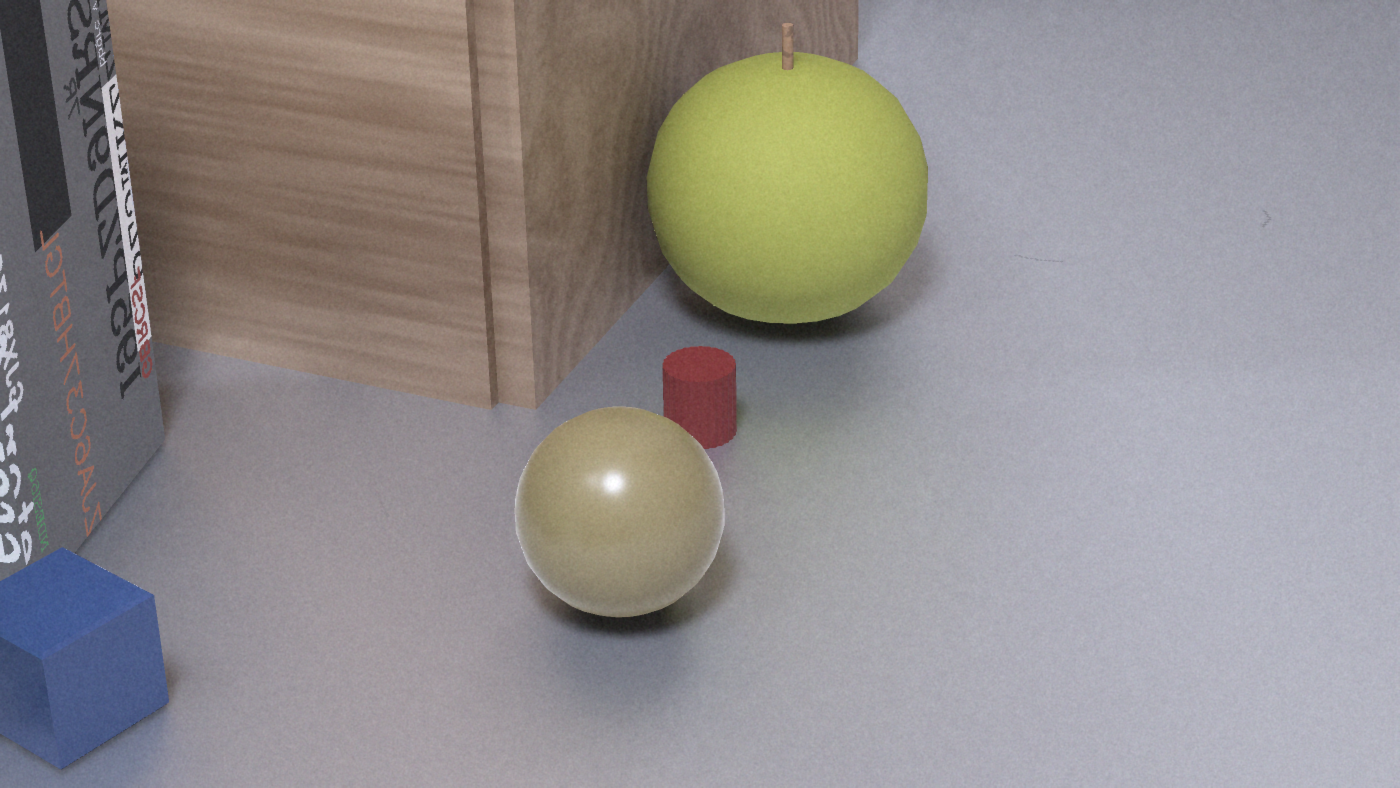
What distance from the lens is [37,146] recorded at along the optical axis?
0.507 meters

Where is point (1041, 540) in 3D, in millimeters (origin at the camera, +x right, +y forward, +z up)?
(68, 541, -29)

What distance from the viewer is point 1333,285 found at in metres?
0.632

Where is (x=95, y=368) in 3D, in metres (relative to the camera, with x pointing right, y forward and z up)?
(-0.120, 0.541, 0.005)

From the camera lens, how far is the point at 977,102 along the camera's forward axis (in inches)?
28.55

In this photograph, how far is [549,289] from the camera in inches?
22.97

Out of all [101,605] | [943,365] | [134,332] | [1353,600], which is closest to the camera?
[101,605]

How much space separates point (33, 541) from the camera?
0.523m

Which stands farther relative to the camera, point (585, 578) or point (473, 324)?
point (473, 324)

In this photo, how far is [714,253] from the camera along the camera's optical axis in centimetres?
59.3

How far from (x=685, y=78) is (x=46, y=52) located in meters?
0.175

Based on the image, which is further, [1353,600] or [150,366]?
[150,366]

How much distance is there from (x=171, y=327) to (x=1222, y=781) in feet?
0.872

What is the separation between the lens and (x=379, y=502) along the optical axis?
21.93 inches

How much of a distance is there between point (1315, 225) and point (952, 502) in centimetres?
15.7

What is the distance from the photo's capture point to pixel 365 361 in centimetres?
59.6

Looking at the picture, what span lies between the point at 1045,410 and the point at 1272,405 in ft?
0.160
